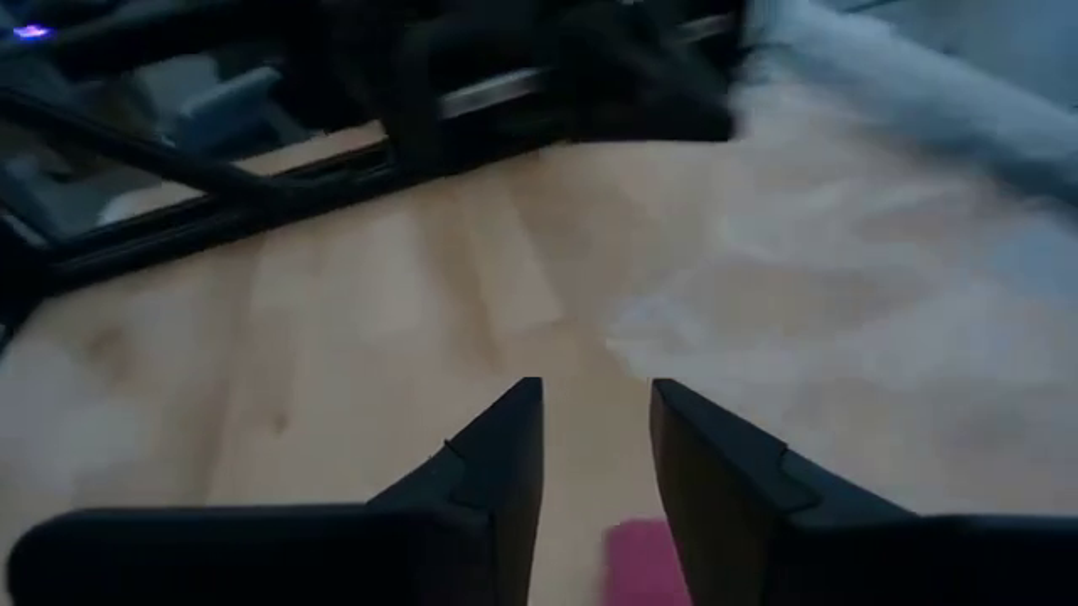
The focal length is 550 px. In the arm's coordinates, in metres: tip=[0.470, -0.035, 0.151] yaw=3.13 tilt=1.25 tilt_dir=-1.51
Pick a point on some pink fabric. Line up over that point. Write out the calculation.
Pink fabric: pixel (637, 579)
Spot straight below the gripper: below the picture
Gap right in the picture ≈ 0.001 m
Gap up in the picture ≈ 0.021 m
Picture right, in the arm's axes = (cos(yaw), sin(yaw)) = (cos(3.13), sin(3.13)) = (-1.000, 0.012)
Picture up, in the arm's axes = (-sin(yaw), cos(yaw)) = (-0.012, -1.000)
Move = gap right × picture right + gap up × picture up = 0.001 × (-1.000, 0.012) + 0.021 × (-0.012, -1.000) = (-0.001, -0.021) m
New position = tip + move = (0.470, -0.035) + (-0.001, -0.021) = (0.469, -0.056) m
Length of the move = √((-0.001)² + (-0.021)²) = 0.021 m
Already lined up (within 0.02 m)? 0.021 ≥ 0.02, so no
